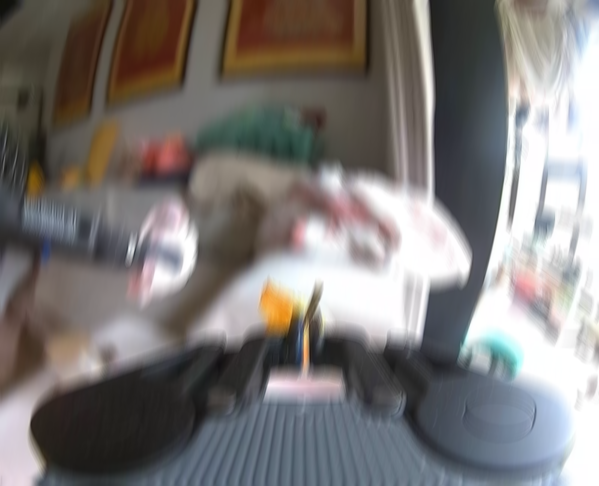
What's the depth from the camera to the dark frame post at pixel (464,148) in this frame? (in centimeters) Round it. The depth is 70 cm.
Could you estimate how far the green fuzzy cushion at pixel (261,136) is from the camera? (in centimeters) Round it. That's 89 cm.
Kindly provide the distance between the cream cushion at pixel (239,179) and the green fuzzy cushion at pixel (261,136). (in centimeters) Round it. Roughly 17 cm.
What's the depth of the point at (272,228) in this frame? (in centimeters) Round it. Approximately 68 cm.
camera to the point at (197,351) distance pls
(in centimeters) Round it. Approximately 8 cm.
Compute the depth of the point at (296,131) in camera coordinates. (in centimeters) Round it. 89 cm, roughly.
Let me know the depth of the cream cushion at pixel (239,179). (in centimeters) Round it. It's about 91 cm away.
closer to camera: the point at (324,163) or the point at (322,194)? The point at (322,194).
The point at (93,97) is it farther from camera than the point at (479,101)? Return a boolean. True
